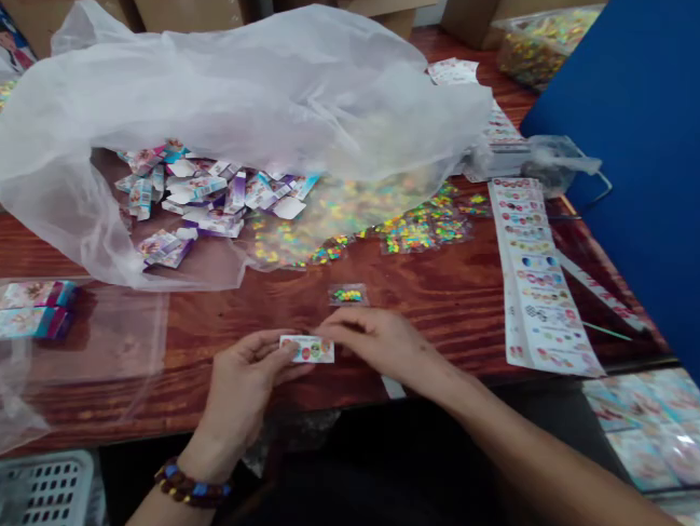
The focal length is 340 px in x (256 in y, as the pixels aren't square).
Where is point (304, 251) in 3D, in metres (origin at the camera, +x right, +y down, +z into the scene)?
(-0.065, -0.022, 0.472)

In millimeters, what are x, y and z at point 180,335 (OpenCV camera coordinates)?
(-207, 115, 407)

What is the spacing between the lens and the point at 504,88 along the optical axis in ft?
2.505

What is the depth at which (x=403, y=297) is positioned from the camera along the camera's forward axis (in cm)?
46.4

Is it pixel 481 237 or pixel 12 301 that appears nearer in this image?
pixel 12 301

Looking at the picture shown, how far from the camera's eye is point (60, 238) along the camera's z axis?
12.60 inches

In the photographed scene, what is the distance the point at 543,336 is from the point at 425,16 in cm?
120.8

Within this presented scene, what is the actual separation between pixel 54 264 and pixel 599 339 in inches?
28.02

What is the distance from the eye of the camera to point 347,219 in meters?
0.467

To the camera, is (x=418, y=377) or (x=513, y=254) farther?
(x=513, y=254)

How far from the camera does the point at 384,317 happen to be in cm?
34.8

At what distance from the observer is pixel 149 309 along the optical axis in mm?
419

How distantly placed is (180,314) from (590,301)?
0.504 meters

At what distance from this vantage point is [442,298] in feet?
1.540

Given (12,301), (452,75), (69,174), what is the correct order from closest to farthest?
(69,174), (12,301), (452,75)

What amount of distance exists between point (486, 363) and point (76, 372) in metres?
0.460

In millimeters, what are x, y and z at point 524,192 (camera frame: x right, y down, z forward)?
(262, -147, 559)

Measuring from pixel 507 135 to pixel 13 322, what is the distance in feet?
2.490

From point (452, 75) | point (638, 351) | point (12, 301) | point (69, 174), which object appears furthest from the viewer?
point (452, 75)

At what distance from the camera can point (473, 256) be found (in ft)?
1.671

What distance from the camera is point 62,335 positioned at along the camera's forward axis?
39.2 centimetres

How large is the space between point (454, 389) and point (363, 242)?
10.10 inches

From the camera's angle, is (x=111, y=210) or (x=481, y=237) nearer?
(x=111, y=210)
